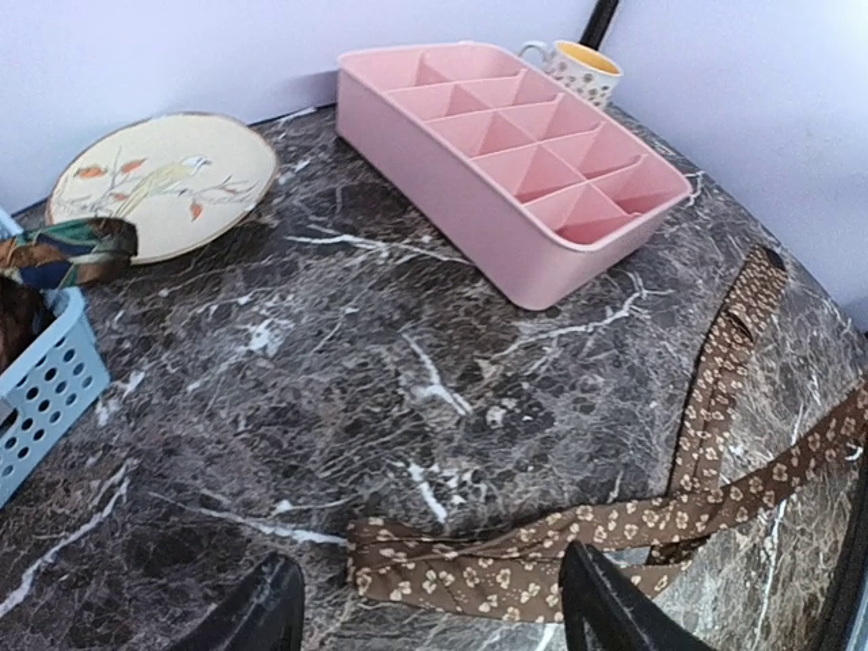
[request] What distance along the pointing axis separates the jaws from the blue basket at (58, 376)?
[reply] 0.104 m.
[request] how much sideways and how much vertical for the gripper to target the round cream plate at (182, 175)
[reply] 0.212 m to the left, 0.064 m up.
[request] What distance along the pointing axis separates the jaws from the round cream plate?
[reply] 0.311 m.
[request] Which horizontal and vertical shift centers the end effector on the fabric at (502, 577)?
[reply] 0.042 m to the right, 0.137 m down.
[request] Would moving the gripper 0.2 m in its pointing direction leave it still before the fabric at (502, 577)?
[reply] No.
[request] Give me the side offset to the blue basket, measured from the fingertips.
[reply] 0.197 m to the left.
